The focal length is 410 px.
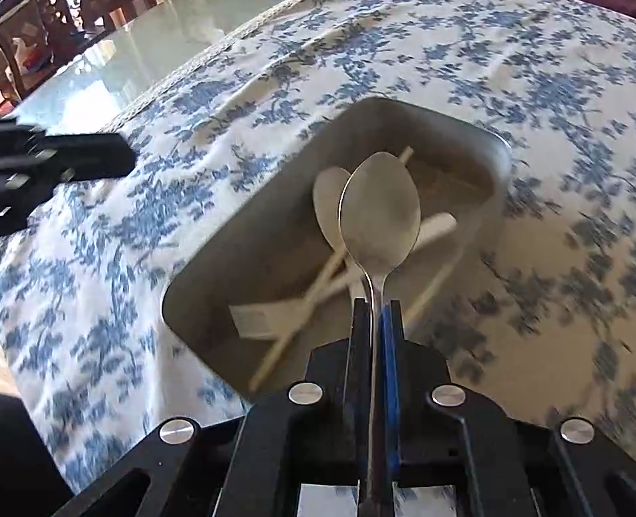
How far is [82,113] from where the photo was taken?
1.603 ft

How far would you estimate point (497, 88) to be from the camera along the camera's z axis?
0.340 m

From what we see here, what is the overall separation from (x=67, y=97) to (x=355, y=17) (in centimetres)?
47.2

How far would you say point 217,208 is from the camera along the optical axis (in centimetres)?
32.2

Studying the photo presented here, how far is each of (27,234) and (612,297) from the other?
20.54 inches

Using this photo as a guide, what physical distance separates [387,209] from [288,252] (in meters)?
0.144

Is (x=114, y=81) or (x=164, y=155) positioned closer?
(x=164, y=155)

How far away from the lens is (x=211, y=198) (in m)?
0.330

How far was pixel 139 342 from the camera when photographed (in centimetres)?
26.4

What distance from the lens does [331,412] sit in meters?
0.084

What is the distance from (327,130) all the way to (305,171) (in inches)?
1.24

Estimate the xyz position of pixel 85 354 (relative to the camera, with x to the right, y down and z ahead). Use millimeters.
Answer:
(-175, 75, 268)

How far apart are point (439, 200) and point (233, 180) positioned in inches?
6.63

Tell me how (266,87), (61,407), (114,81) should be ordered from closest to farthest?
(61,407) → (266,87) → (114,81)

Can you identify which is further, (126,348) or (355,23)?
(355,23)

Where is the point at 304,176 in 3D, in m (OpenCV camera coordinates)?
(-0.010, -0.054, 0.270)

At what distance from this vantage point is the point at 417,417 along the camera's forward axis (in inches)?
3.11

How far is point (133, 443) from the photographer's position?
22.5 cm

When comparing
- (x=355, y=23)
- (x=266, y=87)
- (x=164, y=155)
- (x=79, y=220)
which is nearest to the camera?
(x=79, y=220)

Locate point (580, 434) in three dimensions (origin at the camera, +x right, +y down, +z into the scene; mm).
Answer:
(49, 36, 62)

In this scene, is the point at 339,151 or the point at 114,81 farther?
the point at 114,81

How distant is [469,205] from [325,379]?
0.214 m

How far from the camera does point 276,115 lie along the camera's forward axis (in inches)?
14.89
